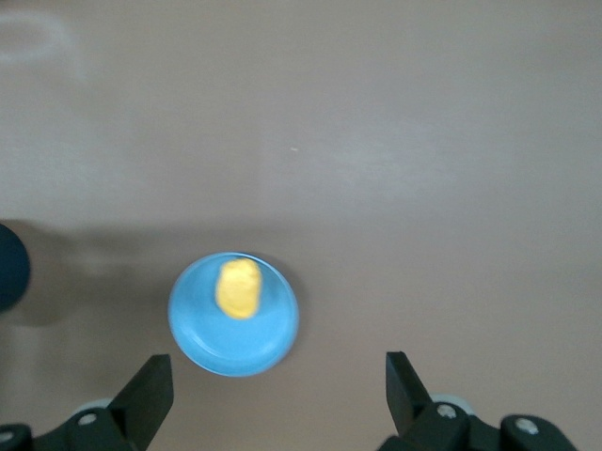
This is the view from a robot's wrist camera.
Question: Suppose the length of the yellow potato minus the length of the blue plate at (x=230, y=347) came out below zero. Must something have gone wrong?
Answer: no

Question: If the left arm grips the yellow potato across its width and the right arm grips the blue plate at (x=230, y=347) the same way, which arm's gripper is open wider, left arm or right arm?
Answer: right arm

